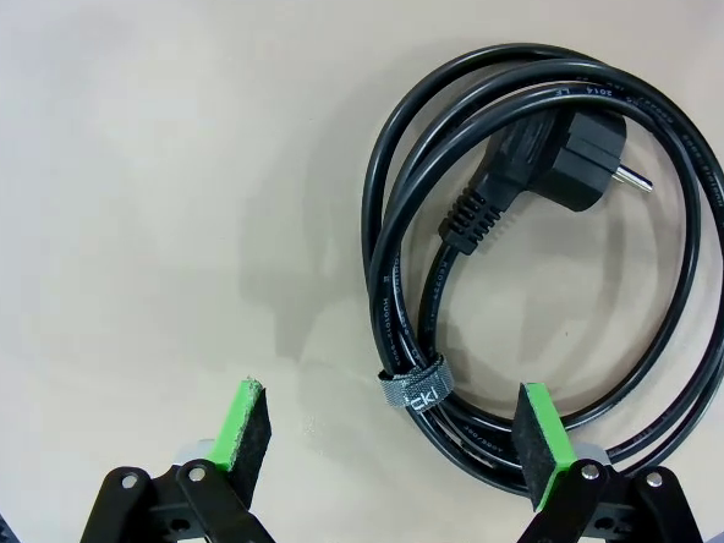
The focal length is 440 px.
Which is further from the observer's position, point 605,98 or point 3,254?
point 3,254

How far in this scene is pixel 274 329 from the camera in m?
0.165

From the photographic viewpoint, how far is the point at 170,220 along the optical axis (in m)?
0.158

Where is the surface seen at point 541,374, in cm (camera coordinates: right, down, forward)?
(7.1, 4.1, 16.1)

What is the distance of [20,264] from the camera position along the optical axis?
0.168 m

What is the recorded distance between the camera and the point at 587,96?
0.360 feet

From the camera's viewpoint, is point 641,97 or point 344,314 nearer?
point 641,97

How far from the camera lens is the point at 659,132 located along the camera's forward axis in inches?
4.48

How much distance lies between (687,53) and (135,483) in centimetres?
23.7

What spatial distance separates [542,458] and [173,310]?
0.469 ft

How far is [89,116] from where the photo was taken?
152mm

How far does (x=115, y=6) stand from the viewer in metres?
0.141

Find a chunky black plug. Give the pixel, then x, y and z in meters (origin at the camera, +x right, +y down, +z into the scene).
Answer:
(580, 148), at (0.064, -0.036, 0.115)

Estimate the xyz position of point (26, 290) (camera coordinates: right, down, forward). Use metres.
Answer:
(-0.164, 0.008, 0.171)

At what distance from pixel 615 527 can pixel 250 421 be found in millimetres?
101

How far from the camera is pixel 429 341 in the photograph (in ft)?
0.500

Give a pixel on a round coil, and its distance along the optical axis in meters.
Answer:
(385, 263), 0.134 meters

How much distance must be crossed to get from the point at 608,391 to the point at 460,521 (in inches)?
3.54

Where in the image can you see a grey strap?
[412,391]

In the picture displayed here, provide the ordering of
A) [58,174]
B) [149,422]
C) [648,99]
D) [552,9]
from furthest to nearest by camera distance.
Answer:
[149,422]
[58,174]
[552,9]
[648,99]
